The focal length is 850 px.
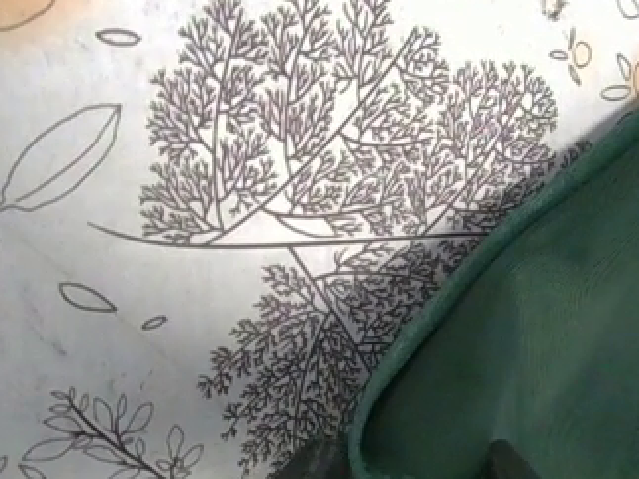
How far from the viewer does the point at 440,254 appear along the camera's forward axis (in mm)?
166

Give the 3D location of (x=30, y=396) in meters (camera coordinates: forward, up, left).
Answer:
(0.127, -0.023, 0.041)

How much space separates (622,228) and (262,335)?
88 millimetres

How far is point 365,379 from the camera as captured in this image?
160 millimetres

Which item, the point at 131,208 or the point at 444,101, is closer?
the point at 131,208

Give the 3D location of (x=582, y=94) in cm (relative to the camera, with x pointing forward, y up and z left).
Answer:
(18.2, 3.1, -5.7)

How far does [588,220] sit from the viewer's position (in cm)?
17.9

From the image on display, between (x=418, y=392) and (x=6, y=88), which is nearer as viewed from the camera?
(x=6, y=88)

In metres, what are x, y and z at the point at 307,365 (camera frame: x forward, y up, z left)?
(0.152, -0.023, 0.002)

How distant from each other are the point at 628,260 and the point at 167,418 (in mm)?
109

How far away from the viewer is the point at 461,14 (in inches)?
6.32

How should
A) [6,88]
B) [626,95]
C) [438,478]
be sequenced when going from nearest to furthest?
1. [6,88]
2. [438,478]
3. [626,95]

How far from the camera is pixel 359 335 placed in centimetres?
15.8

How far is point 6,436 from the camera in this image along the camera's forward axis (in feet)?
0.412

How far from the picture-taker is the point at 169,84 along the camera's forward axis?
0.132 m

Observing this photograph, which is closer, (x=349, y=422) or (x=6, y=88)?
(x=6, y=88)

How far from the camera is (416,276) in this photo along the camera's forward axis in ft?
0.536

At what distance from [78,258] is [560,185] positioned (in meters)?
0.100

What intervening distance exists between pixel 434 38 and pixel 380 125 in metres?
0.019

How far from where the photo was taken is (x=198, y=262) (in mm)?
138

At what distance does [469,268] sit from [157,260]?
64 mm

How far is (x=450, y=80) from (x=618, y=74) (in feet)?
0.164

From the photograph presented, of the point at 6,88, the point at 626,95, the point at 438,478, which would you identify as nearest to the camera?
the point at 6,88
